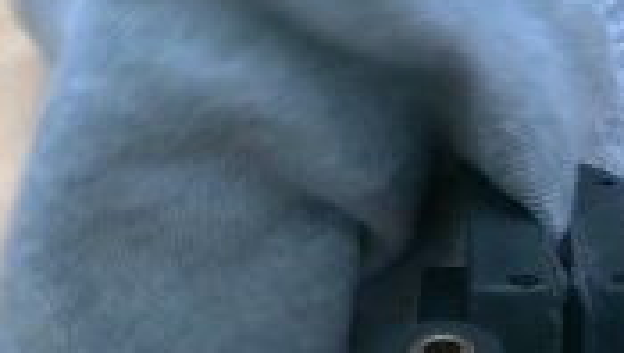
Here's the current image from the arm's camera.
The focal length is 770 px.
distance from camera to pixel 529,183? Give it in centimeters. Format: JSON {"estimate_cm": 10.1}
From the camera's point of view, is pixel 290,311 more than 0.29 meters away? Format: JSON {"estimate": false}
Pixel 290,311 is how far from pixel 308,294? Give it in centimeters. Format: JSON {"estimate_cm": 0.4}
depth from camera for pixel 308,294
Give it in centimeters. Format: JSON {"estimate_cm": 12.6}
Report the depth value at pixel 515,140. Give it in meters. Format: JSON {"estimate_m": 0.103}
